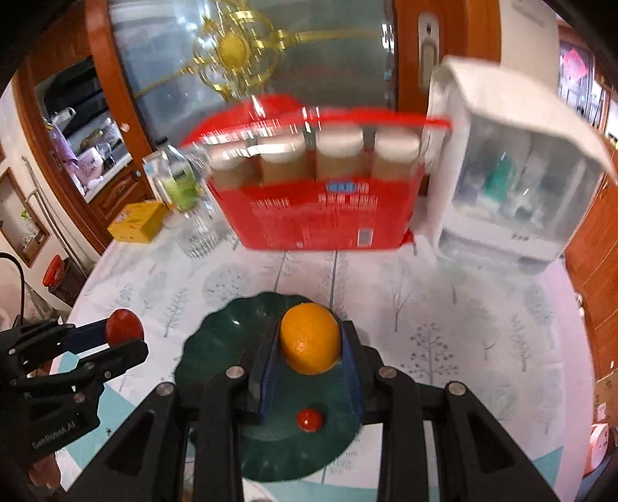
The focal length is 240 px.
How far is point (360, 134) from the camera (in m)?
0.228
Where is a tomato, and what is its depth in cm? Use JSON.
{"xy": [124, 326], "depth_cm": 12.1}
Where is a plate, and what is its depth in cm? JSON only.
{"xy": [216, 340], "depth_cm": 29.1}
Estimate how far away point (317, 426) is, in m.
0.207
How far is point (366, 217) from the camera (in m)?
0.302
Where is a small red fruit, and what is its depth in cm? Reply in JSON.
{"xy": [309, 419], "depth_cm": 20.9}
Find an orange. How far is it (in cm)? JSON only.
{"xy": [311, 338], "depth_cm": 10.4}
